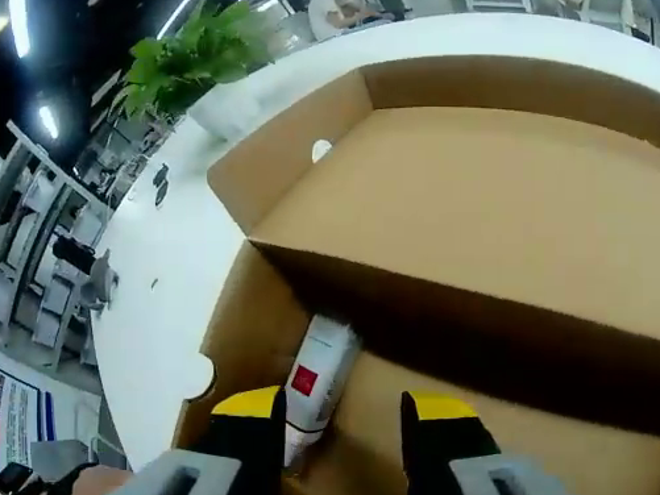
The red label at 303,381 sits 163 millimetres from the camera.
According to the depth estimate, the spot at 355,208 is 141 millimetres from the camera.
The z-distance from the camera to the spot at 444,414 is 80 millimetres.
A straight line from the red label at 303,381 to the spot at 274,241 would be 91 millimetres long.
